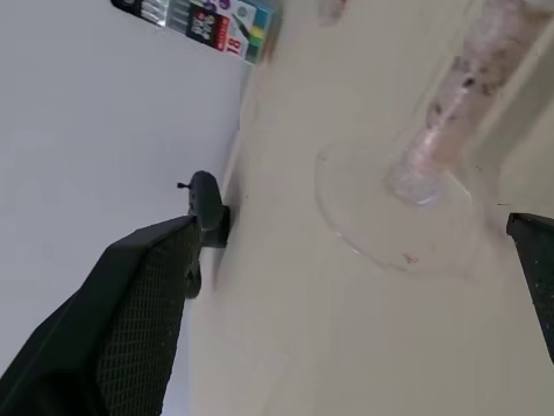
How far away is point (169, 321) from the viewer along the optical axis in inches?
3.29

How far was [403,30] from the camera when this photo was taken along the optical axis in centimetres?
23.9

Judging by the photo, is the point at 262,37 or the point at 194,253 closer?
the point at 194,253

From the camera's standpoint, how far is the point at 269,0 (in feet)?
1.618

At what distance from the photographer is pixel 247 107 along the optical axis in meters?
0.606

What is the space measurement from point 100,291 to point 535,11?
0.139m

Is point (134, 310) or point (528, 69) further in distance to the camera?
point (528, 69)

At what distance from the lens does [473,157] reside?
174 mm

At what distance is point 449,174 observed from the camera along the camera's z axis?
7.37 inches

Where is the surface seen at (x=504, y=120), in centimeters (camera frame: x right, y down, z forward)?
(8.3, -3.2, 16.0)

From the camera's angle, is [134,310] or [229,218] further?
[229,218]

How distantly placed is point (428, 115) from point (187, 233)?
0.376ft

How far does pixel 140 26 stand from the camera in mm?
569

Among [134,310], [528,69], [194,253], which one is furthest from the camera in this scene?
[528,69]

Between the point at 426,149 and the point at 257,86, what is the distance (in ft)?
1.351

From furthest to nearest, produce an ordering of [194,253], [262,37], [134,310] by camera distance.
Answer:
[262,37], [194,253], [134,310]

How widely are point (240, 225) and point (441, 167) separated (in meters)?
0.410

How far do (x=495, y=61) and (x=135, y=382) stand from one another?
137 mm

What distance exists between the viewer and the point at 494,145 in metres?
0.164

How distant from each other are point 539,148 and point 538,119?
1.0cm

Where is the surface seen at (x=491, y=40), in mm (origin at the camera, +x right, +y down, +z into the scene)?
(68, -53, 138)

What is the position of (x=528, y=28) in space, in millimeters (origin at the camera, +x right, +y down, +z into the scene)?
(77, -55, 132)

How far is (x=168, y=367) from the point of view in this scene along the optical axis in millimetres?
83
